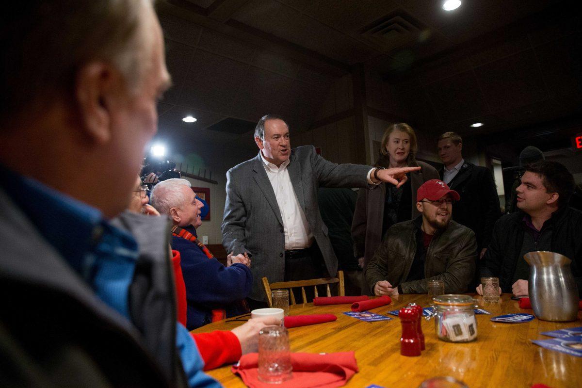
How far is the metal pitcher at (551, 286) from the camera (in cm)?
133.5
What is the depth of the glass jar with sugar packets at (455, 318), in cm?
111.3
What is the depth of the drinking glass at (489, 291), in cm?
172.5
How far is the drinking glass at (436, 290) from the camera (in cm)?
181.9
